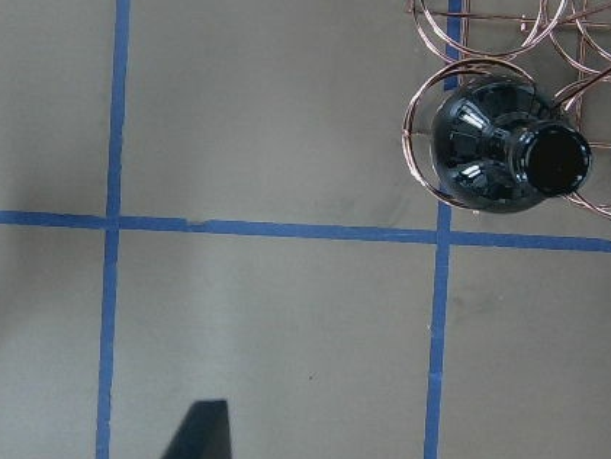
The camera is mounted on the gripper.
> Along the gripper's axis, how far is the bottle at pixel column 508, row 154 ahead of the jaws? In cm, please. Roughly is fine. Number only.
10
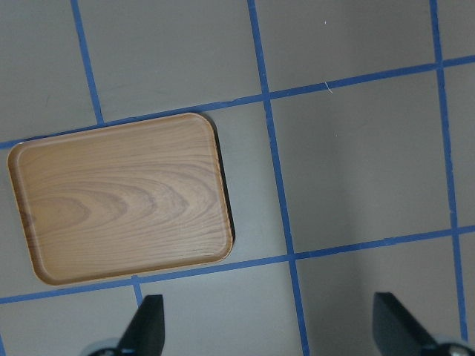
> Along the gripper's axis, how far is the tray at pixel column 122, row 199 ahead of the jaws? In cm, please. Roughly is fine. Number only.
35
